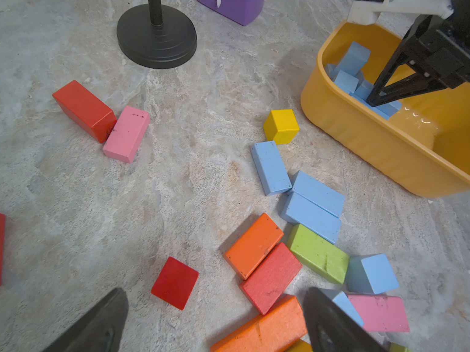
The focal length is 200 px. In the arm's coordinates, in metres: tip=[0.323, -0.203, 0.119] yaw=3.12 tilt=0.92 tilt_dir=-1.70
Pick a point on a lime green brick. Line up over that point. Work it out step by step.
Lime green brick: at (313, 250)
Where the gripper would land: (202, 286)
Error right in the picture ~ 0.108 m
Error up in the picture ~ 0.029 m
Picture right, in the arm's axes = (cos(yaw), sin(yaw)) = (cos(3.12), sin(3.12)) = (-1.000, 0.022)
Picture up, in the arm's axes = (-sin(yaw), cos(yaw)) = (-0.022, -1.000)
Move = error right * picture right + error up * picture up = 0.108 * (-1.000, 0.022) + 0.029 * (-0.022, -1.000) = (-0.109, -0.027) m
New position = tip + move = (0.323, -0.203) + (-0.109, -0.027) = (0.214, -0.230) m
Distance to move = sqrt((-0.109)**2 + (-0.027)**2) = 0.112 m
Lined up already (within 0.02 m)? 0.112 >= 0.02, so no
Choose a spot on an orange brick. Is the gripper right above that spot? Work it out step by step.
Orange brick: at (248, 251)
Where the gripper would land: (202, 286)
Error right in the picture ~ 0.041 m
Error up in the picture ~ 0.027 m
Picture right, in the arm's axes = (cos(yaw), sin(yaw)) = (cos(3.12), sin(3.12)) = (-1.000, 0.022)
Picture up, in the arm's axes = (-sin(yaw), cos(yaw)) = (-0.022, -1.000)
Move = error right * picture right + error up * picture up = 0.041 * (-1.000, 0.022) + 0.027 * (-0.022, -1.000) = (-0.042, -0.026) m
New position = tip + move = (0.323, -0.203) + (-0.042, -0.026) = (0.281, -0.229) m
Distance to move = sqrt((-0.042)**2 + (-0.026)**2) = 0.049 m
Lined up (within 0.02 m)? 0.049 >= 0.02, so no
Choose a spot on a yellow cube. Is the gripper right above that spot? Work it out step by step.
Yellow cube: at (280, 126)
Where the gripper would land: (202, 286)
Error right in the picture ~ 0.084 m
Error up in the picture ~ 0.154 m
Picture right, in the arm's axes = (cos(yaw), sin(yaw)) = (cos(3.12), sin(3.12)) = (-1.000, 0.022)
Picture up, in the arm's axes = (-sin(yaw), cos(yaw)) = (-0.022, -1.000)
Move = error right * picture right + error up * picture up = 0.084 * (-1.000, 0.022) + 0.154 * (-0.022, -1.000) = (-0.087, -0.152) m
New position = tip + move = (0.323, -0.203) + (-0.087, -0.152) = (0.236, -0.355) m
Distance to move = sqrt((-0.087)**2 + (-0.152)**2) = 0.175 m
Lined up (within 0.02 m)? 0.175 >= 0.02, so no
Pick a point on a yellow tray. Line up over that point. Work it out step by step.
Yellow tray: at (443, 147)
Where the gripper would land: (202, 286)
Error right in the picture ~ 0.333 m
Error up in the picture ~ 0.161 m
Picture right, in the arm's axes = (cos(yaw), sin(yaw)) = (cos(3.12), sin(3.12)) = (-1.000, 0.022)
Picture up, in the arm's axes = (-sin(yaw), cos(yaw)) = (-0.022, -1.000)
Move = error right * picture right + error up * picture up = 0.333 * (-1.000, 0.022) + 0.161 * (-0.022, -1.000) = (-0.337, -0.154) m
New position = tip + move = (0.323, -0.203) + (-0.337, -0.154) = (-0.014, -0.357) m
Distance to move = sqrt((-0.337)**2 + (-0.154)**2) = 0.371 m
Lined up already (within 0.02 m)? 0.371 >= 0.02, so no
